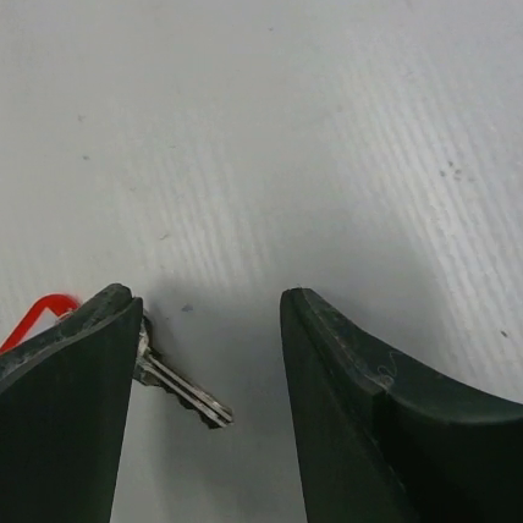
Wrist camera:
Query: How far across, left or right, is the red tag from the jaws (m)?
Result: left 0.052
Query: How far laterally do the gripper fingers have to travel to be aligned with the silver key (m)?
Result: left 0.017
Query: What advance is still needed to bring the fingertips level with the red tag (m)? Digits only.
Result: 0.006
